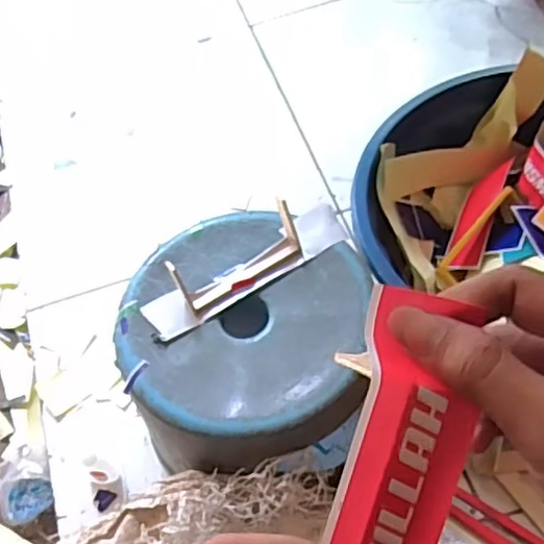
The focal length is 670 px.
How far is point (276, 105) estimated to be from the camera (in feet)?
3.089

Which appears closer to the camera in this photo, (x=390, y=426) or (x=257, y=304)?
(x=390, y=426)

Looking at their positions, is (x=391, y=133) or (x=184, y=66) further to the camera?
(x=184, y=66)

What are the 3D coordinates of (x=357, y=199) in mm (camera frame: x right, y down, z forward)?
(82, -67, 654)

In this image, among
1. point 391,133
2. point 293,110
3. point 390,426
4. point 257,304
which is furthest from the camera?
point 293,110

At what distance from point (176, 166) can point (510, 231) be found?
0.443 metres

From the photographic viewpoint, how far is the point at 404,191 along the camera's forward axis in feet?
2.408

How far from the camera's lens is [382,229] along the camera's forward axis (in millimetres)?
674

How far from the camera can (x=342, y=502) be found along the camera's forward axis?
22.9 cm

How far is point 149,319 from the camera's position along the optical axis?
57.0 cm

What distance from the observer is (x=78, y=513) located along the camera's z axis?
644 mm

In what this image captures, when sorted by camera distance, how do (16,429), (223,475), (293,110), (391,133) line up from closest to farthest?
1. (223,475)
2. (391,133)
3. (16,429)
4. (293,110)

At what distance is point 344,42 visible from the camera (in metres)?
1.002

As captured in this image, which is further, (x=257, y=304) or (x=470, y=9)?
(x=470, y=9)

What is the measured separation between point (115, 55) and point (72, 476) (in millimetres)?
655

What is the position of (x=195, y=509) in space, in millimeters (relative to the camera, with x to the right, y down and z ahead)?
(-61, 187, 505)

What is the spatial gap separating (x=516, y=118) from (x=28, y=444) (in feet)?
2.179

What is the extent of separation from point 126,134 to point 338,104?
0.952ft

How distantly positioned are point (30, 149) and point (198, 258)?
45.0cm

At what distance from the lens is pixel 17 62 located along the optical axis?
3.502 ft

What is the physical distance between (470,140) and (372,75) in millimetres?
243

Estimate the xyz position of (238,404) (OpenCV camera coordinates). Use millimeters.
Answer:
(-27, 107, 523)

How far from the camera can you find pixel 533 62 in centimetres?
71.5
